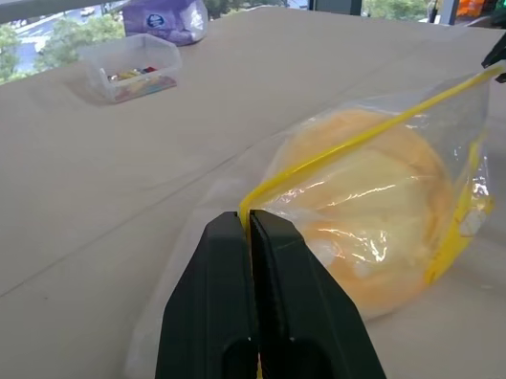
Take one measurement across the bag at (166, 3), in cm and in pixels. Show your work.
True size ≈ 11.2 cm
Edges: (126, 3), (203, 3)
Size in pixels = 203 - 126 = 77 px
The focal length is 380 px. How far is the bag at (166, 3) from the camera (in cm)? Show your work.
Depth = focal length · true size / size in pixels = 380 · 11.2 / 77 = 55.3 cm
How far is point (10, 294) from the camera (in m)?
0.208
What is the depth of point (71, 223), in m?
0.251
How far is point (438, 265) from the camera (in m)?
0.172
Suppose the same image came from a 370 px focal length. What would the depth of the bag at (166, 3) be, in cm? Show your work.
Depth = focal length · true size / size in pixels = 370 · 11.2 / 77 = 53.8 cm
